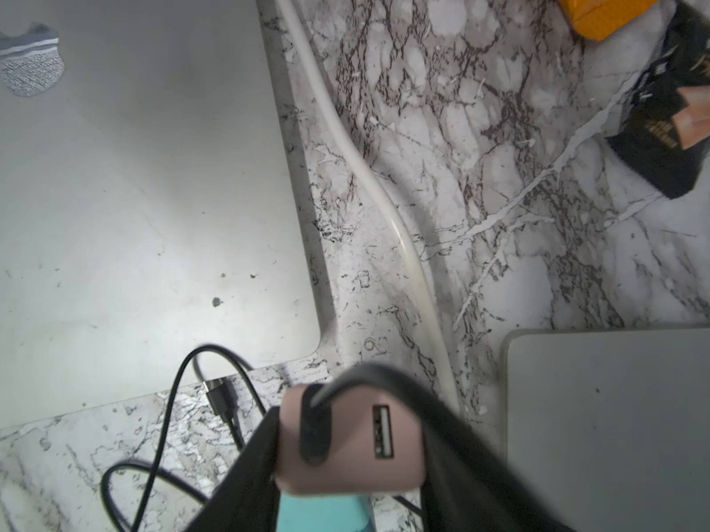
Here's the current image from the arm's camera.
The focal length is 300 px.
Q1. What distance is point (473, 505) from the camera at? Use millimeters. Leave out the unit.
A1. 57

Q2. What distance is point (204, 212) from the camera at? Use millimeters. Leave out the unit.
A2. 141

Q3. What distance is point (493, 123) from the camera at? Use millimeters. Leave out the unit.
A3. 159

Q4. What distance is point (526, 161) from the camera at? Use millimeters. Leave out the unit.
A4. 161

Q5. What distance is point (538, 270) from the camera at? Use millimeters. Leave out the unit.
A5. 163

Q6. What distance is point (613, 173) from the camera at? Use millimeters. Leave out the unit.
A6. 164

